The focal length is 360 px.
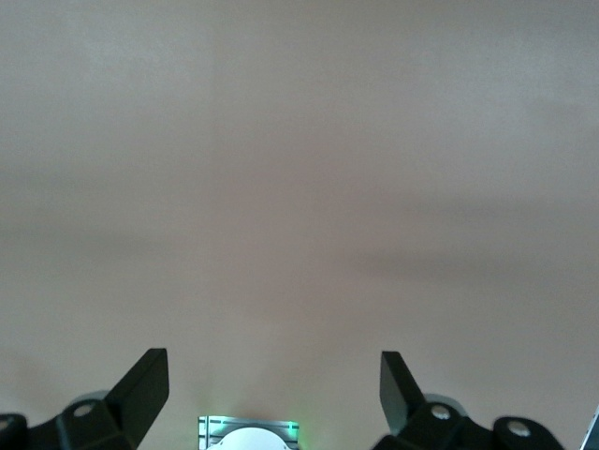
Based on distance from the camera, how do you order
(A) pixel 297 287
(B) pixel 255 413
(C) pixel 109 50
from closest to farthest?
(C) pixel 109 50 → (A) pixel 297 287 → (B) pixel 255 413

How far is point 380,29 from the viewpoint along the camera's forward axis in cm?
49.3

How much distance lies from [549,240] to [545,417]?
1.222 ft

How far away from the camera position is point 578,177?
1.829 ft

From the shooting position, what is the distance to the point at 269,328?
63.6cm

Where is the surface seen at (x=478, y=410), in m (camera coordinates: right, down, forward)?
(0.342, 0.355, 0.693)

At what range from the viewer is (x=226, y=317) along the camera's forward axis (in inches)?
24.75

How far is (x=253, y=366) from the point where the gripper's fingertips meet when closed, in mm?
539

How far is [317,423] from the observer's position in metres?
0.70

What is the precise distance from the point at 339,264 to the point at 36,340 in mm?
555

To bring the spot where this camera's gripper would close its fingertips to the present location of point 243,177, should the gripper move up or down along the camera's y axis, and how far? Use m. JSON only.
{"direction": "up", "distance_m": 0.134}

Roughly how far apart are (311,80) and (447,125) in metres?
0.21

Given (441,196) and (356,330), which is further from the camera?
(356,330)

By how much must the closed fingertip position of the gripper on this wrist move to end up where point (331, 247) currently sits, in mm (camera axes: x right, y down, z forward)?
(59, -25, 427)

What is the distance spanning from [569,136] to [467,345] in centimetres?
38.1

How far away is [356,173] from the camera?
1.817 feet

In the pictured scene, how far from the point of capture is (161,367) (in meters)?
0.15

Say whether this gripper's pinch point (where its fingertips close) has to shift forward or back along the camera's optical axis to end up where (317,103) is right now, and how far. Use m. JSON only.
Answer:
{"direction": "forward", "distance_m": 0.358}

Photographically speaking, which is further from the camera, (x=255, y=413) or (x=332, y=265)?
(x=255, y=413)

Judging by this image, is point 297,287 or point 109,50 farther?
point 297,287

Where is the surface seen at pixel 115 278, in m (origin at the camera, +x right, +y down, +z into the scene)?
(-0.313, 0.088, 0.606)

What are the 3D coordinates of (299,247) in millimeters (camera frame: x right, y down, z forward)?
(-3, 35, 590)

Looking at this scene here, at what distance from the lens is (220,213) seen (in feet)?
1.87

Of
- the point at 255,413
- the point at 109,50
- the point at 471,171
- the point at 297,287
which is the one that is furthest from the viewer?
the point at 255,413

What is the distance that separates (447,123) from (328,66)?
195 millimetres

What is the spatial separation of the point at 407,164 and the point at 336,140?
11.5 cm

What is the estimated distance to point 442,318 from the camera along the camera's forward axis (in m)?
0.63
